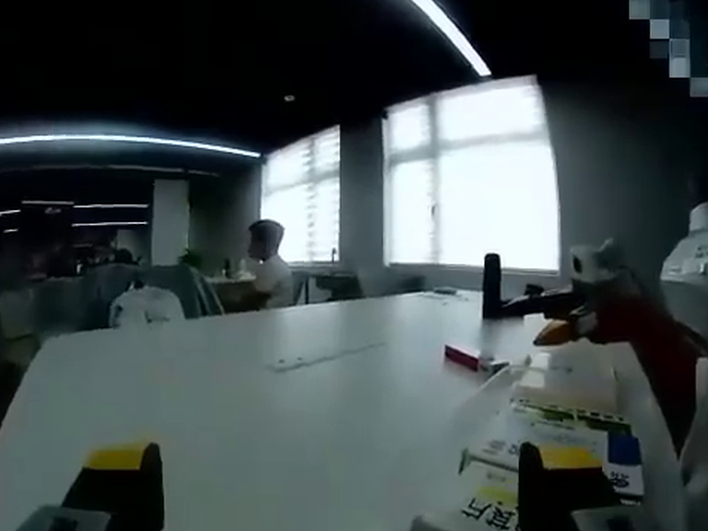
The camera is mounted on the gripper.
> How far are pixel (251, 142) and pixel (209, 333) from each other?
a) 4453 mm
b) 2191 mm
a) 4453 mm
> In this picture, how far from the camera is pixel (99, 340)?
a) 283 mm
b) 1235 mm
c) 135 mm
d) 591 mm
d) 591 mm
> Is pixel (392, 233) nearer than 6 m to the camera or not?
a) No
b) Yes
b) Yes
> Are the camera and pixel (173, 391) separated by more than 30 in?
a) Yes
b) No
b) No
